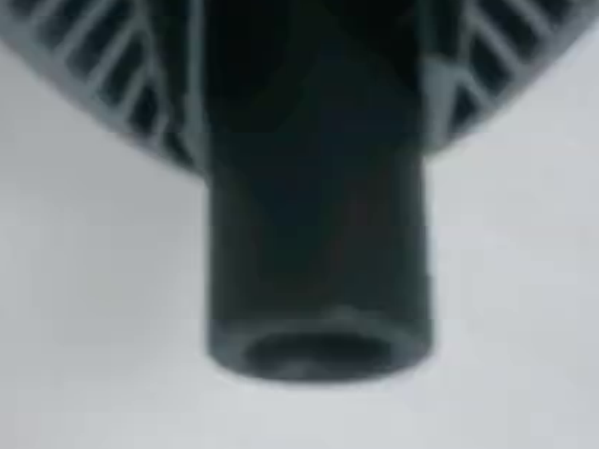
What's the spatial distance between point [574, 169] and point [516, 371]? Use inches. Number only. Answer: 2.3
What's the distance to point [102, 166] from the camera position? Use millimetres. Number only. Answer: 199
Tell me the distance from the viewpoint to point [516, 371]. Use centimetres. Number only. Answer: 16.8
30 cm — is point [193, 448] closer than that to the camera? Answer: yes
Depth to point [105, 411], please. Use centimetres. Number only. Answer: 16.8
